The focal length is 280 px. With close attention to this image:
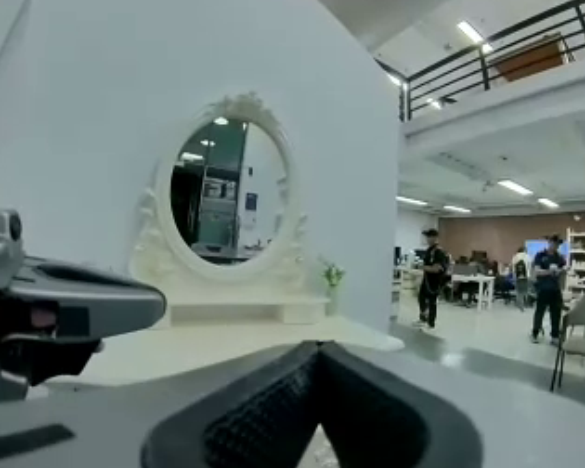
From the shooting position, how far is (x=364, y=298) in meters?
1.341

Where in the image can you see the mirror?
(218, 182)

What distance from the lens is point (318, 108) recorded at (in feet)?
3.922

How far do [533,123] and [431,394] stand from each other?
343.6 centimetres

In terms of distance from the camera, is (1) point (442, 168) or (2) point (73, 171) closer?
(2) point (73, 171)

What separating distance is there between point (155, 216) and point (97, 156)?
0.286 metres

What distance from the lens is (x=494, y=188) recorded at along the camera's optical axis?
4439 millimetres

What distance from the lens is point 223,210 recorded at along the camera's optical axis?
1040mm

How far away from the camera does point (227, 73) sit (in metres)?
0.999

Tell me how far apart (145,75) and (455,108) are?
3484 mm

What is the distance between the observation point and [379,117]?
4.619 feet

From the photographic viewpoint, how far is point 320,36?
1203 mm

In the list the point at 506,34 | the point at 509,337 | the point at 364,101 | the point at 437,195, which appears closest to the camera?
the point at 364,101

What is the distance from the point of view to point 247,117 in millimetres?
1022

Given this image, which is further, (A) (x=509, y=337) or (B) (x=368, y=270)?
(A) (x=509, y=337)

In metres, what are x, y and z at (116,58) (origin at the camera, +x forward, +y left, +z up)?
(0.820, 0.662, 0.617)

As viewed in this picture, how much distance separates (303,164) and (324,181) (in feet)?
0.409

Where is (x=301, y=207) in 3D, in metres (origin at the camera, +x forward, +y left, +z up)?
(1.147, -0.038, 0.112)
